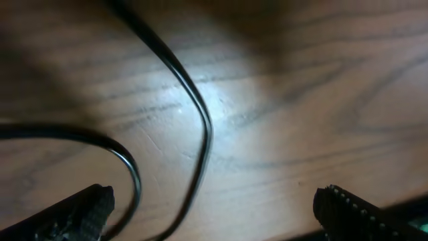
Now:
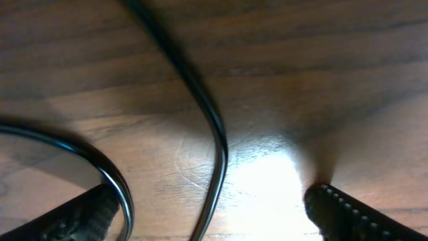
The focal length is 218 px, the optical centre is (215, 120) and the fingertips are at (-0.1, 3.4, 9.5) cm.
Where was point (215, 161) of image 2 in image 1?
[202, 136]
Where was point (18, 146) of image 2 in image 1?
[49, 146]
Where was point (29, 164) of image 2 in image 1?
[58, 159]
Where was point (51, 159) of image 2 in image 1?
[78, 153]
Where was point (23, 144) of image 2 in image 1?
[54, 144]
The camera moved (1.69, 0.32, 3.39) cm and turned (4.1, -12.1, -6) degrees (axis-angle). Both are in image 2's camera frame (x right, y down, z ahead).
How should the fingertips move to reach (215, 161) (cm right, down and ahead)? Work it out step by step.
Match in image 1: (202, 136)
Lens distortion: small
Corrected for the turn = (202, 136) rotated by (-4.1, 12.1, 6) degrees = (246, 153)
Parallax in x = 246 - 215 = 31 px
Pixels from centre = 246 - 215 = 31 px
Depth = (focal length * move right - pixels from centre * move ahead) / parallax = (218 * 1.69 - 31 * 3.39) / 31 = (368.42 - 105.09) / 31 = 263.33 / 31 = 8.5 cm
Right of the camera = (x - centre x) * depth / focal length = (215 - 215) * 8.5 / 218 = 0.0 cm
Down from the camera = (y - centre y) * depth / focal length = (161 - 120) * 8.5 / 218 = 1.6 cm
Offset = (right, down, depth) - fingertips = (0.0, 1.6, 8.5) - (-0.1, 3.4, 9.5) = (0.1, -1.8, -1.0) cm
Between the fingers? no
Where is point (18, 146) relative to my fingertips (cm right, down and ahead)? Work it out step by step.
Match in image 1: (49, 146)
Lens distortion: small
Corrected for the turn = (49, 146) rotated by (-4.1, 12.1, 6) degrees = (109, 144)
Parallax in x = 109 - 18 = 91 px
Pixels from centre = 109 - 215 = -106 px
Depth = (focal length * move right - pixels from centre * move ahead) / parallax = (218 * 1.69 - (-106) * 3.39) / 91 = (368.42 - (-359.34)) / 91 = 727.76 / 91 = 8.0 cm
Right of the camera = (x - centre x) * depth / focal length = (18 - 215) * 8.0 / 218 = -7.2 cm
Down from the camera = (y - centre y) * depth / focal length = (146 - 120) * 8.0 / 218 = 1.0 cm
Offset = (right, down, depth) - fingertips = (-7.2, 1.0, 8.0) - (-0.1, 3.4, 9.5) = (-7.1, -2.4, -1.5) cm
Between the fingers? no
